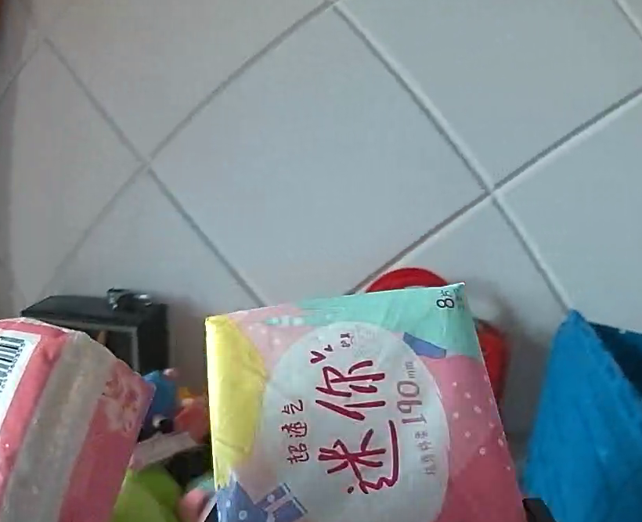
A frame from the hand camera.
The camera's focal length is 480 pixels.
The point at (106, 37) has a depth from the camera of 30.9 in.
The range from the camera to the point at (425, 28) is 28.0 in.
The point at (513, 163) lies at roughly 28.5 in from the camera.
